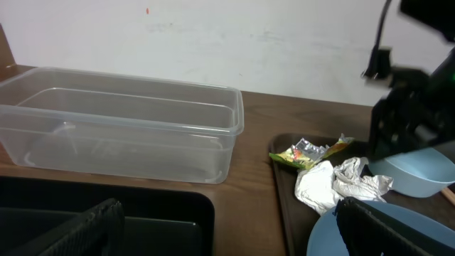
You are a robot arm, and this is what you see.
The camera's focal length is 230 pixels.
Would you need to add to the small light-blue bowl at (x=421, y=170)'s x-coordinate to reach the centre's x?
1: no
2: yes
1
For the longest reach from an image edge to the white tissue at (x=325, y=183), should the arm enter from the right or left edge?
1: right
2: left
2
